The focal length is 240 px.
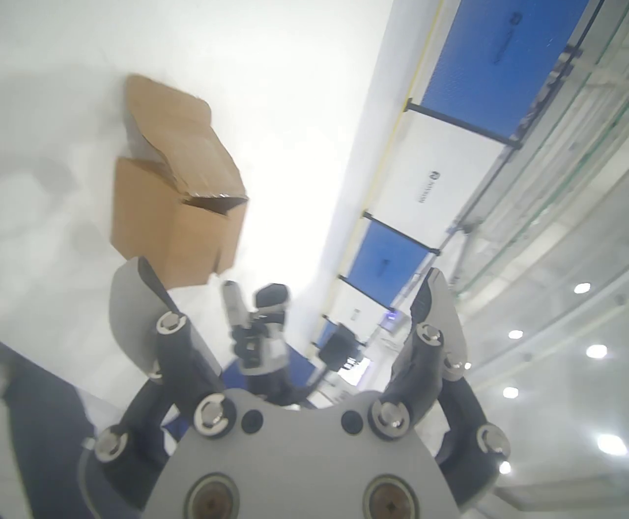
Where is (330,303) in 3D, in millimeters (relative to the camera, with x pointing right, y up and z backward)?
(548, -950, -5126)

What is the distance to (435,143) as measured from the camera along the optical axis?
2.573 meters

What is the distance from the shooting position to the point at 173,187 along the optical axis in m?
0.165

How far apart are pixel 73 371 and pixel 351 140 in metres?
0.587

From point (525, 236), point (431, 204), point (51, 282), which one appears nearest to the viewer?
point (51, 282)

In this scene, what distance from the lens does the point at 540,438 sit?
3.750 metres

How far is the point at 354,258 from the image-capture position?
13.478 ft

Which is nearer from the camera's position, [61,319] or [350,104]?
[61,319]

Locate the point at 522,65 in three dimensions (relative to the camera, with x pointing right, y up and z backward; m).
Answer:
(1.875, 1.681, -1.806)

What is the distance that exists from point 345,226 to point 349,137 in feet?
9.190

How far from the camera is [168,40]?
16.4 cm

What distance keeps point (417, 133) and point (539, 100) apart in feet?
3.701

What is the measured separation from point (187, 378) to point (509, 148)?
10.281ft

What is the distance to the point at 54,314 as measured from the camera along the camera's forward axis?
0.201 meters

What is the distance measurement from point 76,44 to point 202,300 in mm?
324

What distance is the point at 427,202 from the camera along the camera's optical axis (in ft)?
9.629

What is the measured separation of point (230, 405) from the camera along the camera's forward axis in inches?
2.36

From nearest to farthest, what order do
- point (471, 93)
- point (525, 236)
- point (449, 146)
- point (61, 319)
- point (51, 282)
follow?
point (51, 282)
point (61, 319)
point (471, 93)
point (449, 146)
point (525, 236)

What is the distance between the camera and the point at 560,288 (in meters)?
3.627

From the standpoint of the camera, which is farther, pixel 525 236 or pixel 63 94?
pixel 525 236

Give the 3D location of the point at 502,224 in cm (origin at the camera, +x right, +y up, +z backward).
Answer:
(359.1, 63.3, -413.8)

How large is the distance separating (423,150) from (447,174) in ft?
1.288
